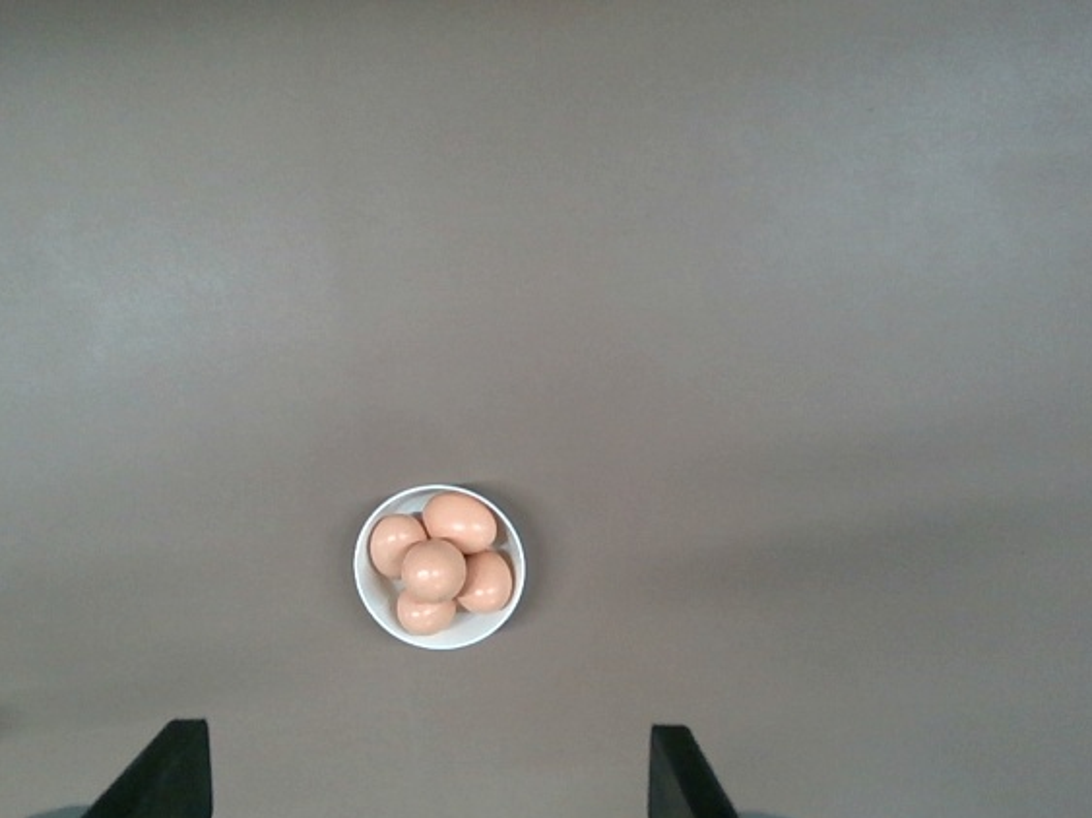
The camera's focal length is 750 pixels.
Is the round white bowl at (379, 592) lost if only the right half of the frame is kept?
yes
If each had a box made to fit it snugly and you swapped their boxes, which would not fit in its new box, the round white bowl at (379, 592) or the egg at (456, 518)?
the round white bowl
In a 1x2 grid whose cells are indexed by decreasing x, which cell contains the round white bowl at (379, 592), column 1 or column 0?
column 1
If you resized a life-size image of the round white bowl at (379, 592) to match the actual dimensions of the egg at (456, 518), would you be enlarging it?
no
